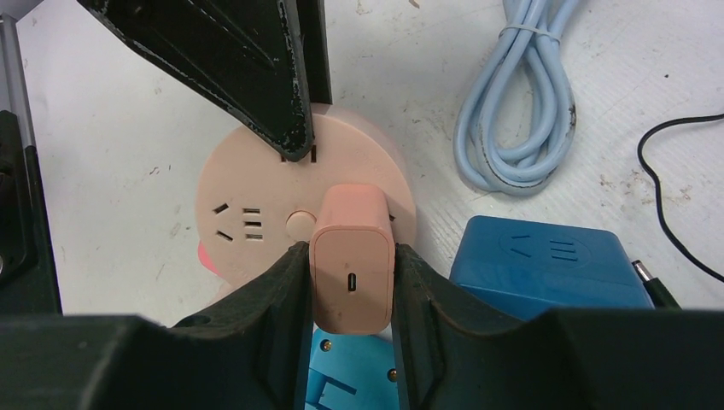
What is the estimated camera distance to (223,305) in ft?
0.276

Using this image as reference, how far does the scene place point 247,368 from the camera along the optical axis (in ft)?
0.200

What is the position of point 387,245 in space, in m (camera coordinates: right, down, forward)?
(0.009, 0.013, 0.118)

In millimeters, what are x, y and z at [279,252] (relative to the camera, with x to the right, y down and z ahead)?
(-36, 22, 168)

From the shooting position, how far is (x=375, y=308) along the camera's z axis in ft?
0.401

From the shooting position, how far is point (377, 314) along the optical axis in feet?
0.402

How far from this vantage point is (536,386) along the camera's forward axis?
37 mm

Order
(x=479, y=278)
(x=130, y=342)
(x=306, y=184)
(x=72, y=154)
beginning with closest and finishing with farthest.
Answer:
(x=130, y=342) → (x=479, y=278) → (x=306, y=184) → (x=72, y=154)

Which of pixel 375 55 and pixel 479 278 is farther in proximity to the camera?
pixel 375 55

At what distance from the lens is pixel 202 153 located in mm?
286

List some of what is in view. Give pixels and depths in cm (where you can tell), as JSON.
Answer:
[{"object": "coiled light-blue cable", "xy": [516, 111]}, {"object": "pink plug", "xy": [352, 256], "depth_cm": 11.8}]

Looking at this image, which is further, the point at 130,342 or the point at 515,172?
the point at 515,172

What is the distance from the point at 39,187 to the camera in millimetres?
337

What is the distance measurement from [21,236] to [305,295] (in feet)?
1.057

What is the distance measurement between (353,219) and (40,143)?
40.2cm

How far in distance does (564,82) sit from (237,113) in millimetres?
162

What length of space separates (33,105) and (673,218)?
0.552 metres

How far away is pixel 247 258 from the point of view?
171mm
